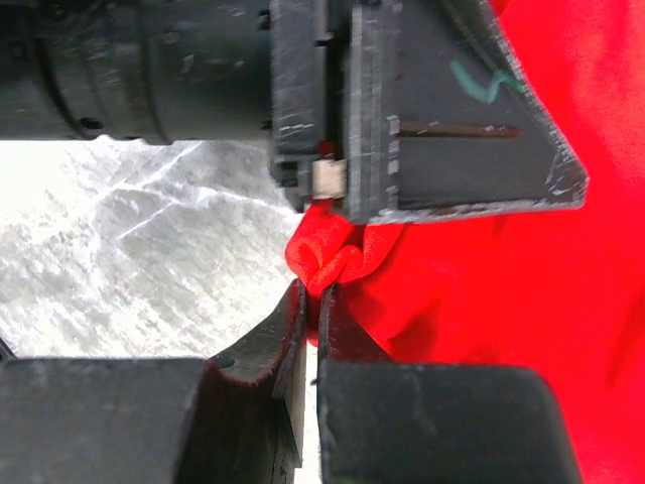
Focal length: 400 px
- camera range to the spot at pixel 469,245: 17.0 cm
- the spot at pixel 380,287 z distance from camera: 16.6 cm
- depth at the spot at pixel 282,322: 10.2 cm
